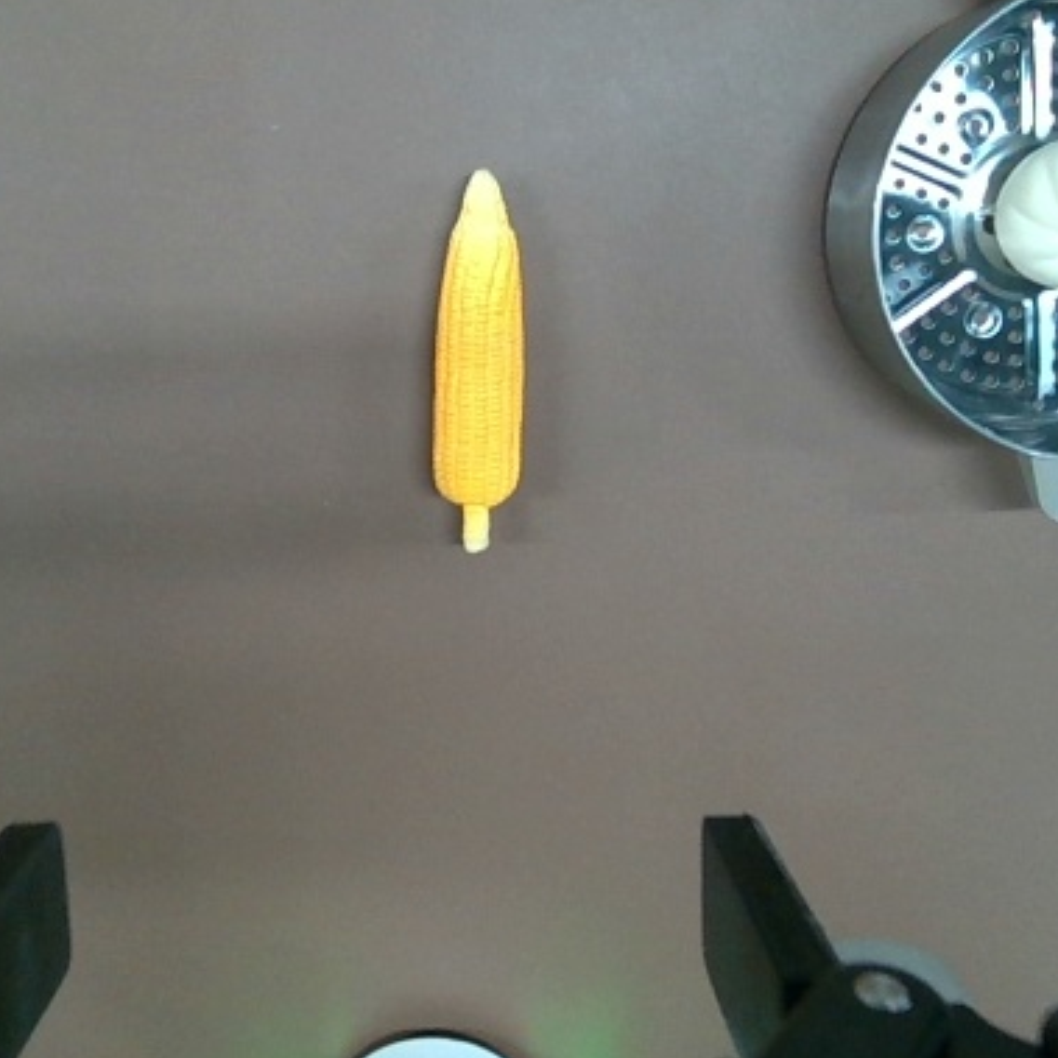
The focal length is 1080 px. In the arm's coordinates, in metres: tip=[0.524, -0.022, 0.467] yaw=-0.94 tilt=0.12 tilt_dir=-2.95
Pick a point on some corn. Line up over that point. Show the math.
Corn: pixel (481, 341)
Where the gripper would land: (470, 381)
Offset right in the picture ≈ 0.005 m
Offset up in the picture ≈ 0.021 m
Picture right, in the arm's axes = (cos(yaw), sin(yaw)) = (cos(-0.94), sin(-0.94)) = (0.590, -0.808)
Picture up, in the arm's axes = (-sin(yaw), cos(yaw)) = (0.808, 0.590)
Move = offset right × picture right + offset up × picture up = 0.005 × (0.590, -0.808) + 0.021 × (0.808, 0.590) = (0.020, 0.008) m
New position = tip + move = (0.524, -0.022) + (0.020, 0.008) = (0.544, -0.014) m
Distance to move = √(0.020² + 0.008²) = 0.022 m
Already lined up (within 0.02 m)? 0.022 ≥ 0.02, so no
